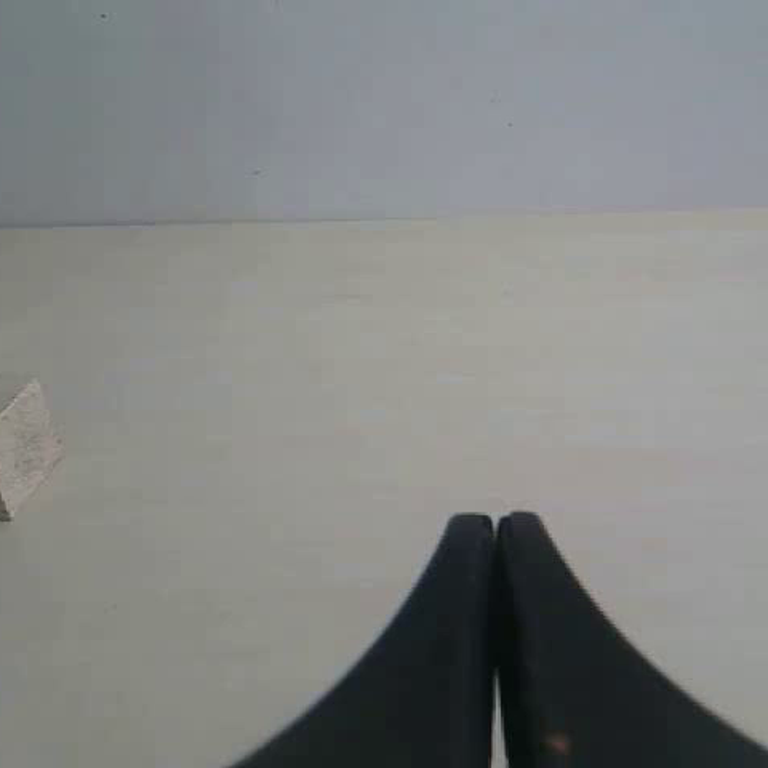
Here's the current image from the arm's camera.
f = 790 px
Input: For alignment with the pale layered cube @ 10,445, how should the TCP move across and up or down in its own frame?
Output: left by 8.8 in, down by 3.9 in
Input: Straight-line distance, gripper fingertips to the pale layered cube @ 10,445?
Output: 13.5 in
